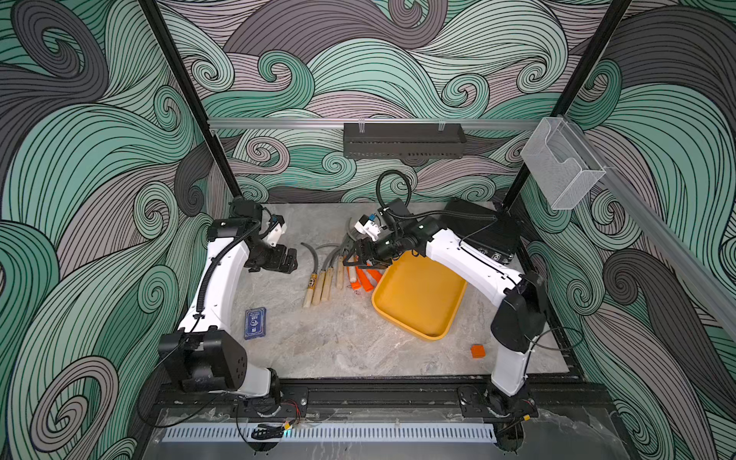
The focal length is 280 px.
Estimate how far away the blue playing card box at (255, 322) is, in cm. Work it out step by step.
Endpoints: (255, 307), (255, 338)
Physical size ≈ 9.4 cm
Size in pixels = 338 − 307 = 31 px
Distance from the camera = focal length × physical size / size in pixels = 280 × 9.4 / 31 = 84.9 cm
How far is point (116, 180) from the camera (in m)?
0.640
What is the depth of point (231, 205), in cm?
63.7
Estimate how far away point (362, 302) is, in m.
0.941
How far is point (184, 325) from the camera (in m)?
0.421
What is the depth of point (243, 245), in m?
0.531
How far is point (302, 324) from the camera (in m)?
0.894
